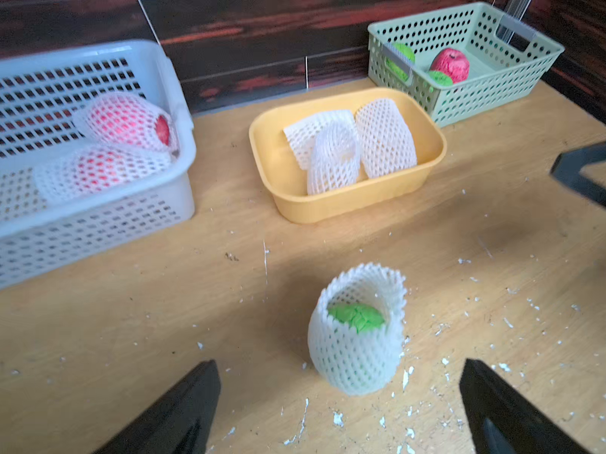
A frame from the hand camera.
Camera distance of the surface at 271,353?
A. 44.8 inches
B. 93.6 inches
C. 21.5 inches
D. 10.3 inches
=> D
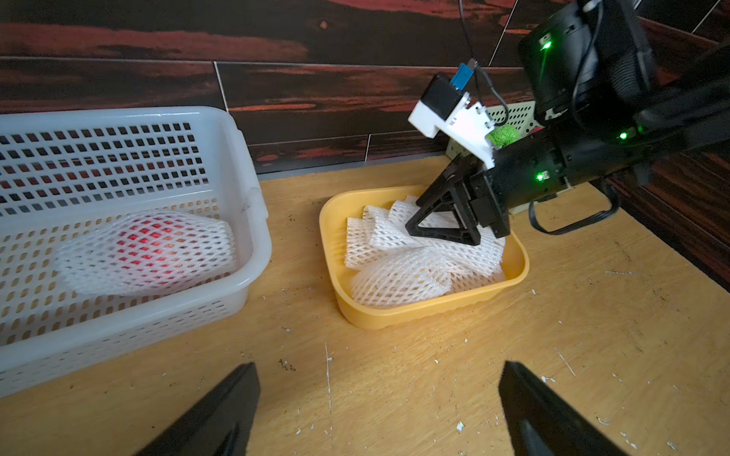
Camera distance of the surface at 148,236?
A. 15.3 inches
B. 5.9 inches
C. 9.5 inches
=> C
